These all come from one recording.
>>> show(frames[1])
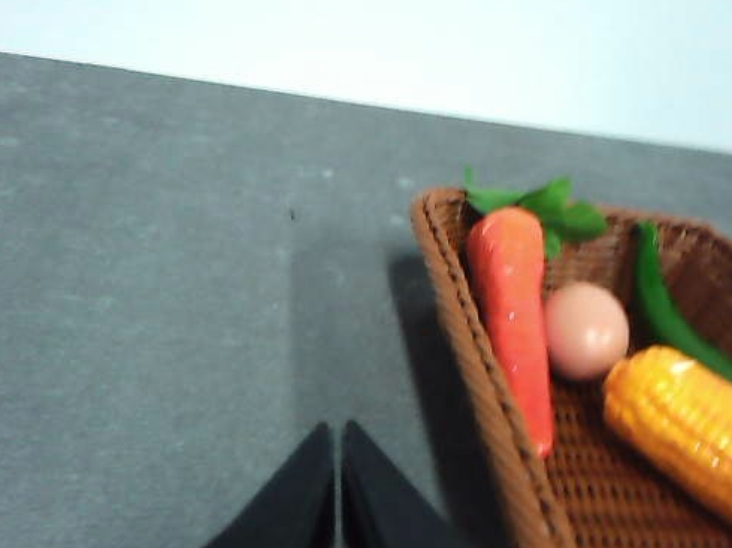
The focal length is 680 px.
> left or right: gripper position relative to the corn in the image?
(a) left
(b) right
(a)
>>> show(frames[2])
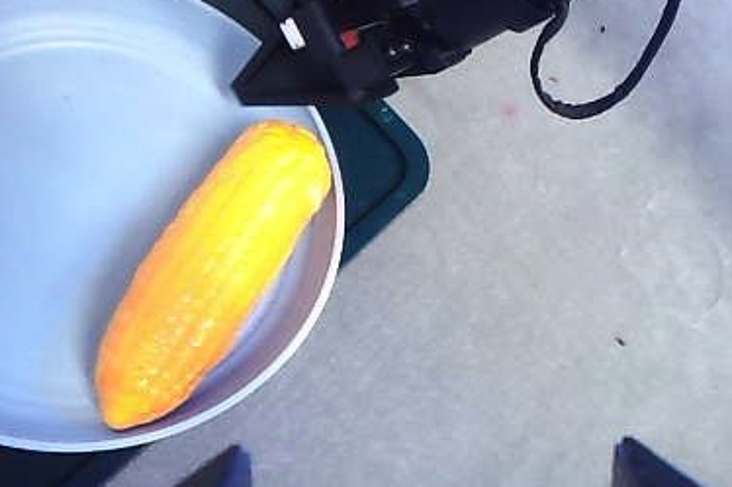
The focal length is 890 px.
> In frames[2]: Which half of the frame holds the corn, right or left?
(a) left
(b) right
(a)
